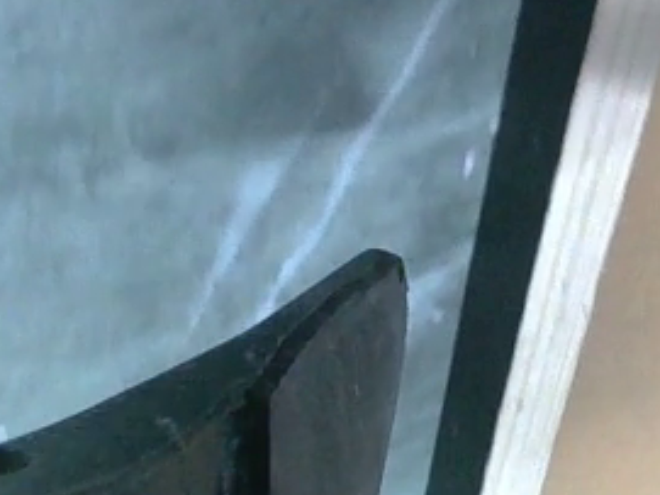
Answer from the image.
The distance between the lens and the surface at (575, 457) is 0.241 metres.
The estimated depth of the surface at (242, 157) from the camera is 0.168 metres.
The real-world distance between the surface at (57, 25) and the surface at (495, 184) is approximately 0.077 metres.
